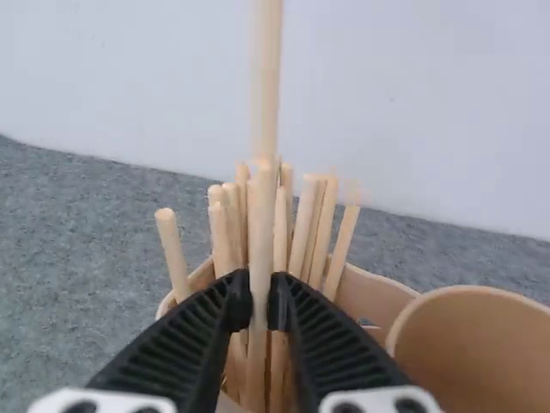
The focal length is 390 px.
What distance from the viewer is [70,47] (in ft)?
1.127

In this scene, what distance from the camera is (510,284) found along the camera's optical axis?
0.377 meters

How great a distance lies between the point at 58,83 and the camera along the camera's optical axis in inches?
14.54

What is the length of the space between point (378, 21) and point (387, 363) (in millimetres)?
283

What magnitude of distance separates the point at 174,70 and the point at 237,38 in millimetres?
67

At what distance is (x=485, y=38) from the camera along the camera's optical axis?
301 millimetres

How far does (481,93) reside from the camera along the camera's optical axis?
1.085ft

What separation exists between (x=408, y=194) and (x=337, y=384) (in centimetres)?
35.5

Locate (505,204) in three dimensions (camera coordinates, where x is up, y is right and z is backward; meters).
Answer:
(0.003, 0.231, -0.406)

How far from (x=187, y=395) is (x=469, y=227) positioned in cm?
41.2

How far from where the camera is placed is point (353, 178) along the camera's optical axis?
40.6 centimetres

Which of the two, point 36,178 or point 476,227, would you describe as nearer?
point 36,178

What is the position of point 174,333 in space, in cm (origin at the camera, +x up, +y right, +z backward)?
(-3.0, -2.6, -9.3)

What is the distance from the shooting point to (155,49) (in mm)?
336

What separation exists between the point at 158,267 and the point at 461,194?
30.7 centimetres

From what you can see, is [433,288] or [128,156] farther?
[128,156]

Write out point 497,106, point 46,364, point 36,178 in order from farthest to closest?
point 36,178 → point 497,106 → point 46,364

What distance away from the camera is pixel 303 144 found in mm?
383

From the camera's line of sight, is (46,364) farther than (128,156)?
No

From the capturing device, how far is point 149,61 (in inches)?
13.55

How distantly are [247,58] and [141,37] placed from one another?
9.1 centimetres

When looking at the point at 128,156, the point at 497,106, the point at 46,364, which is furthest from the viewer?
the point at 128,156

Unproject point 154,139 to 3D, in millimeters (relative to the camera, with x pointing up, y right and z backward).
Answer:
(69, -134, -401)
